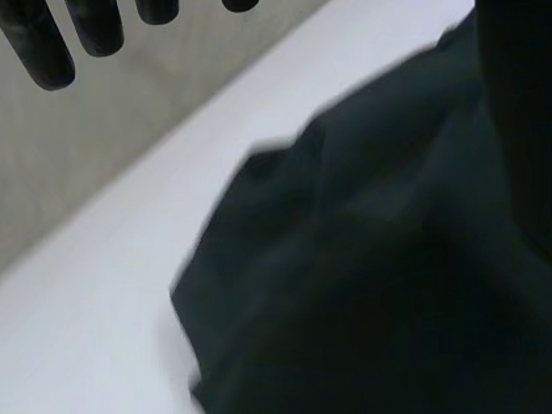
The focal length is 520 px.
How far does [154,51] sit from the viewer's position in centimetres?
70.5

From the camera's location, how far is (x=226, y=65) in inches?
30.04

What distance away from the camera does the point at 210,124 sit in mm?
665

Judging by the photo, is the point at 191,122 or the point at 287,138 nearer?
the point at 287,138

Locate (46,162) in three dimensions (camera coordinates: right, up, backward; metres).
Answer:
(-0.301, 0.059, -0.662)

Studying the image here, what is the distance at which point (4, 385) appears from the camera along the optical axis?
0.427 m

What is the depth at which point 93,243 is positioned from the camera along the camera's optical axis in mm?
569

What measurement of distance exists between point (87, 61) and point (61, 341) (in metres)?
0.387

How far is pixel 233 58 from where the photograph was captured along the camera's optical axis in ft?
2.511

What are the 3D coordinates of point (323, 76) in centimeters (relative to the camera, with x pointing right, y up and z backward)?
(5.2, 14.3, -56.9)

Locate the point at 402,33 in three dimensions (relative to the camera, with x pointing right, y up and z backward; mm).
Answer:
(131, 181, -539)

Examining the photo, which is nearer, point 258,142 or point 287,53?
point 258,142

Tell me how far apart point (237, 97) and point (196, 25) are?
134 mm

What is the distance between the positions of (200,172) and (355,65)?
200 mm

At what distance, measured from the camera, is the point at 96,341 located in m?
0.403

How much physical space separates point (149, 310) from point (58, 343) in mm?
98

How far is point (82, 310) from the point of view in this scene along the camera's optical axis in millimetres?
457

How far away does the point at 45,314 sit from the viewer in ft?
1.610

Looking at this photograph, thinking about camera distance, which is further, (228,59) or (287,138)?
(228,59)

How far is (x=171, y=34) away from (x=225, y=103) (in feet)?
0.410

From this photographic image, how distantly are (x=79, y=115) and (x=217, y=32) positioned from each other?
9.12 inches
